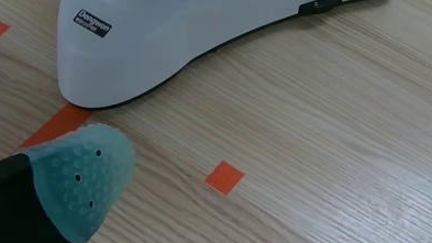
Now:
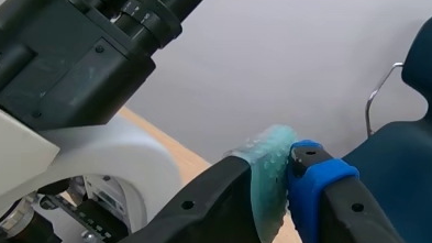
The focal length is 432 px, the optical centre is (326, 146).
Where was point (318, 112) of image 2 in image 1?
out of view
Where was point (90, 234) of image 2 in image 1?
out of view
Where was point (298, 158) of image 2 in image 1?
on the gripper
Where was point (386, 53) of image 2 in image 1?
out of view
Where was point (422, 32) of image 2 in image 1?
out of view
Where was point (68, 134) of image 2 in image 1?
out of view
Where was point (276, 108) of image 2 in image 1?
out of view
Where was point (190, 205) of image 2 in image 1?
on the gripper
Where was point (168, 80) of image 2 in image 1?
out of view
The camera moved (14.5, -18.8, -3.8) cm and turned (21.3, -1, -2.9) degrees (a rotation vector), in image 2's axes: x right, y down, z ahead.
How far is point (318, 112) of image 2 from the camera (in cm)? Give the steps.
Match in image 1: out of view, so can't triangulate
Depth ≈ 136.5 cm
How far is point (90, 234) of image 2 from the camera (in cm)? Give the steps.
Match in image 1: out of view, so can't triangulate
Depth ≈ 31.9 cm
